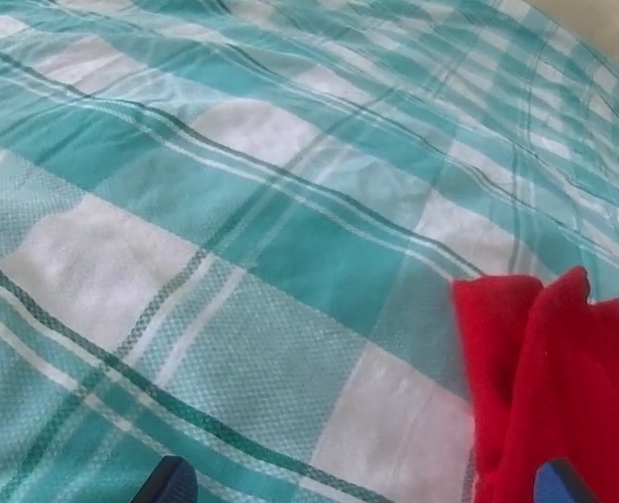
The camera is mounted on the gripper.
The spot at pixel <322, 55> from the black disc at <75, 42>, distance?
I can't tell, because I don't see any black disc.
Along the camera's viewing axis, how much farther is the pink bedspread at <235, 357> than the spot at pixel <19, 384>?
I can't tell, because I don't see any pink bedspread.
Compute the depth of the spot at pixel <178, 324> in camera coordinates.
The camera depth at the spot at pixel <178, 324> is 203 mm.
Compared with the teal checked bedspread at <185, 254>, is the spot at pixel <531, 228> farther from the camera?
yes
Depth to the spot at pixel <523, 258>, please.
The camera's distance to the spot at pixel <523, 258> comes out to 335 mm.
